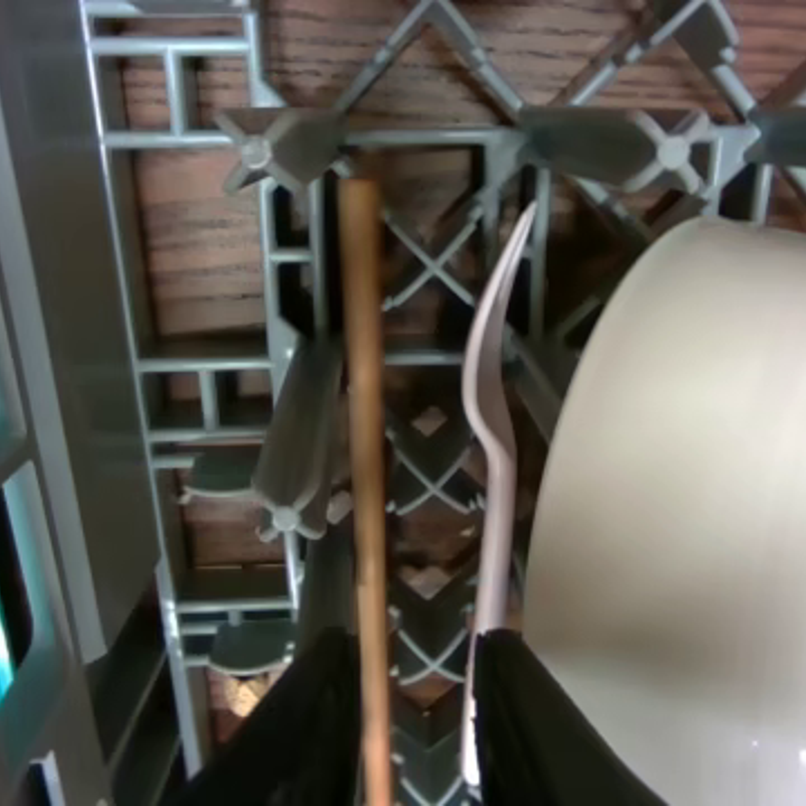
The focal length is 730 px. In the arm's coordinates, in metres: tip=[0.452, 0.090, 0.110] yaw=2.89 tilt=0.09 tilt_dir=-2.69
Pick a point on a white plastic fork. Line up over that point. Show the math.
White plastic fork: at (498, 433)
Where the gripper would land: (390, 409)
Offset right in the picture: about 0.024 m
Offset up in the picture: about 0.000 m
Picture right, in the arm's axes = (cos(yaw), sin(yaw)) = (cos(2.89), sin(2.89)) = (-0.969, 0.249)
Picture up, in the arm's axes = (-sin(yaw), cos(yaw)) = (-0.249, -0.969)
Move = offset right * picture right + offset up * picture up = 0.024 * (-0.969, 0.249) + 0.000 * (-0.249, -0.969) = (-0.023, 0.006) m
New position = tip + move = (0.452, 0.090) + (-0.023, 0.006) = (0.429, 0.096) m
Distance to move = sqrt((-0.023)^2 + 0.006^2) = 0.024 m
Lined up before the move (within 0.02 m)? 0.024 >= 0.02, so no
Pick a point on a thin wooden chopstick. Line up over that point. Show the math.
Thin wooden chopstick: at (359, 189)
Where the gripper would land: (390, 409)
Offset right in the picture: about -0.007 m
Offset up in the picture: about 0.053 m
Picture right, in the arm's axes = (cos(yaw), sin(yaw)) = (cos(2.89), sin(2.89)) = (-0.969, 0.249)
Picture up, in the arm's axes = (-sin(yaw), cos(yaw)) = (-0.249, -0.969)
Move = offset right * picture right + offset up * picture up = -0.007 * (-0.969, 0.249) + 0.053 * (-0.249, -0.969) = (-0.006, -0.053) m
New position = tip + move = (0.452, 0.090) + (-0.006, -0.053) = (0.446, 0.037) m
Distance to move = sqrt((-0.006)^2 + (-0.053)^2) = 0.053 m
Lined up before the move (within 0.02 m)? 0.053 >= 0.02, so no
